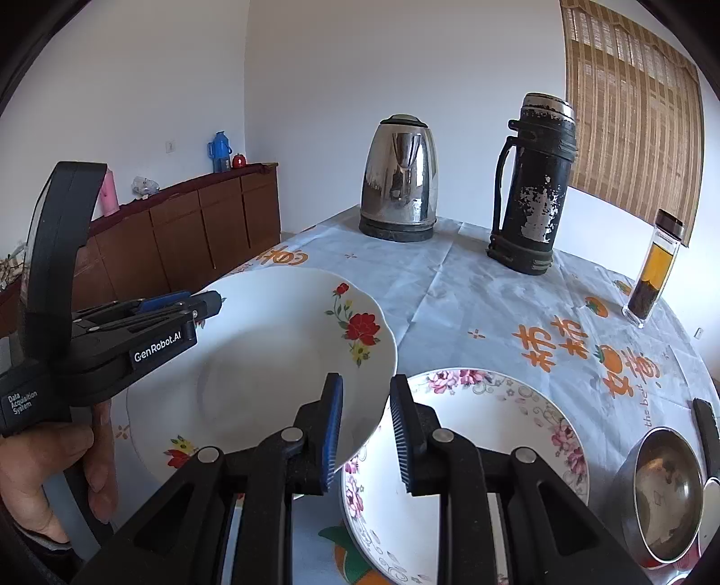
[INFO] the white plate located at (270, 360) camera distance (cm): 17.6
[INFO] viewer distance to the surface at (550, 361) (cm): 26.1
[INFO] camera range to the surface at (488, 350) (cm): 27.8
